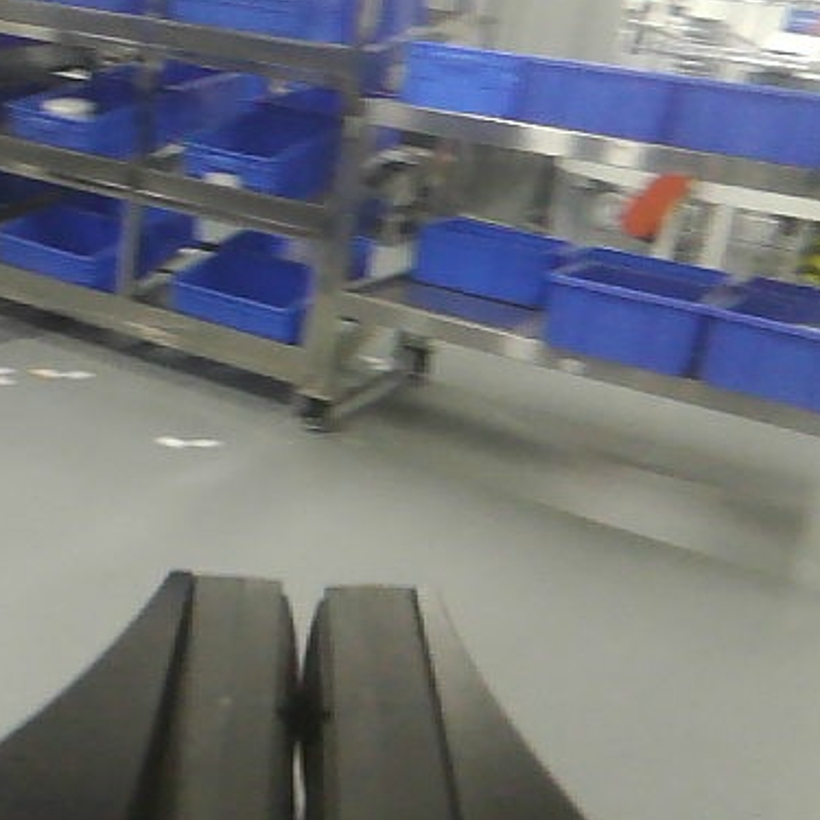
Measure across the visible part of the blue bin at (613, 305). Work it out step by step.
Actual size ≈ 33.6 cm
Edge pixels: (549, 291), (705, 326)
Apparent size = sqrt((705 - 549)^2 + (326 - 291)^2) = 160 px
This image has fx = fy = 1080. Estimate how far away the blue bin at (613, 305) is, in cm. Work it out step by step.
Distance from the camera = focal length * actual size / apparent size = 1080 * 33.6 / 160 = 226.8 cm
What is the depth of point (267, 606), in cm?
11.0
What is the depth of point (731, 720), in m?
1.87
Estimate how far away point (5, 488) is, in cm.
221.2
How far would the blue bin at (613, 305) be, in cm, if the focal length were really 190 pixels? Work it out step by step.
Distance from the camera = focal length * actual size / apparent size = 190 * 33.6 / 160 = 39.9 cm
